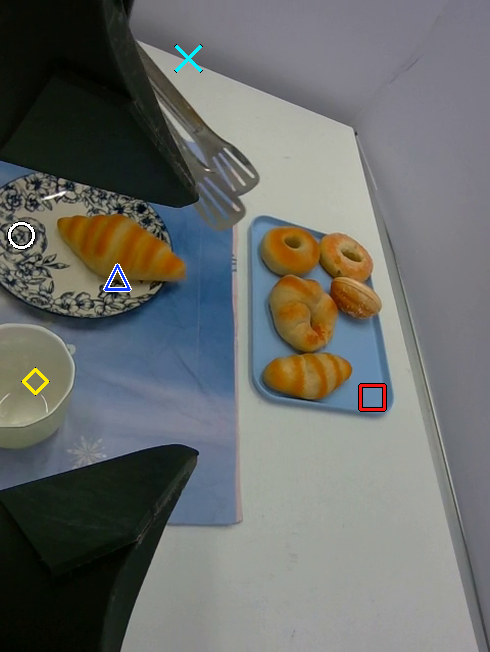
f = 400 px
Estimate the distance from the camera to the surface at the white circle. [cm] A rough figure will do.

46 cm

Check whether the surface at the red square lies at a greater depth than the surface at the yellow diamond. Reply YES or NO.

YES

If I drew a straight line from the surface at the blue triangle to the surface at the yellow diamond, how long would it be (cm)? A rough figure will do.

16 cm

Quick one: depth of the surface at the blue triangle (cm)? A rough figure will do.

47 cm

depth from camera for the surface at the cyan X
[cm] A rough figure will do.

82 cm

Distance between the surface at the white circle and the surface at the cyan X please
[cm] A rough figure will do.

59 cm

